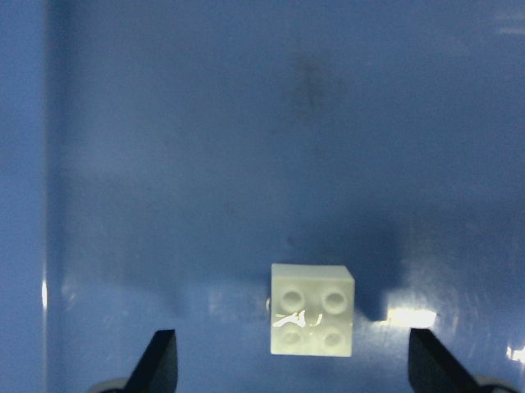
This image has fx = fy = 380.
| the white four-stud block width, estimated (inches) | 1.3 |
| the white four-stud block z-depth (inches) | 6.0 |
